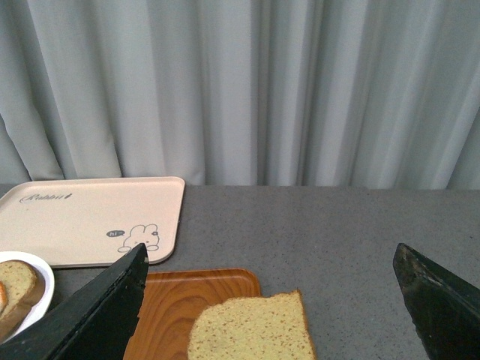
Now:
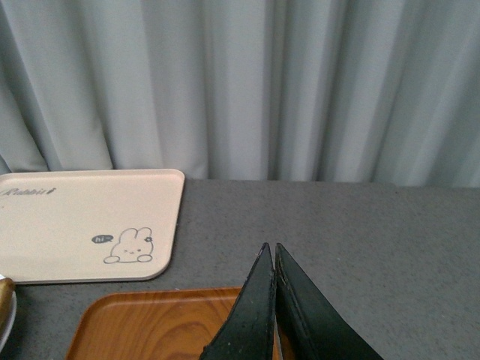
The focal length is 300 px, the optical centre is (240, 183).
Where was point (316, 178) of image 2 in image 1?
[301, 184]
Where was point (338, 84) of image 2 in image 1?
[315, 102]
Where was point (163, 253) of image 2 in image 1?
[168, 243]
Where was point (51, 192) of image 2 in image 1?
[68, 197]
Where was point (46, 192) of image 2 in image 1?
[64, 197]
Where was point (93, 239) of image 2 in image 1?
[107, 234]
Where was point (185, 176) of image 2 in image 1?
[185, 183]
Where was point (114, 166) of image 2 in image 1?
[123, 175]
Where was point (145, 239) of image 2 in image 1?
[152, 233]
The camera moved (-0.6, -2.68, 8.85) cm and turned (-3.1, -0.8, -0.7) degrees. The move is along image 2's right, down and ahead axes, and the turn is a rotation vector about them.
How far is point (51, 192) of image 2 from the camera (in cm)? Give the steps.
In image 1: (68, 197)
Lens distortion: small
Without the rotation = (68, 197) rotated by (3.1, 0.8, 0.7) degrees = (74, 179)
Shift in x = 74 − 51 = 23 px
Pixels from centre = 74 − 240 = -166 px
Depth = (focal length × move right − pixels from centre × move ahead) ÷ shift = (300 × (-0.6) − (-166) × 8.85) ÷ 23 = (-180 − (-1469.1)) ÷ 23 = 1289.1 ÷ 23 = 56.0 cm
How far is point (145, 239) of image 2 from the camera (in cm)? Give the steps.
In image 1: (152, 233)
Lens distortion: small
Without the rotation = (152, 233) rotated by (3.1, 0.8, 0.7) degrees = (157, 215)
Shift in y = 215 − 239 = -24 px
Pixels from centre = 215 − 183 = 32 px
Depth = (focal length × move down − pixels from centre × move ahead) ÷ shift = (300 × (-2.68) − 32 × 8.85) ÷ (-24) = (-804 − 283.2) ÷ (-24) = -1087.2 ÷ (-24) = 45.3 cm
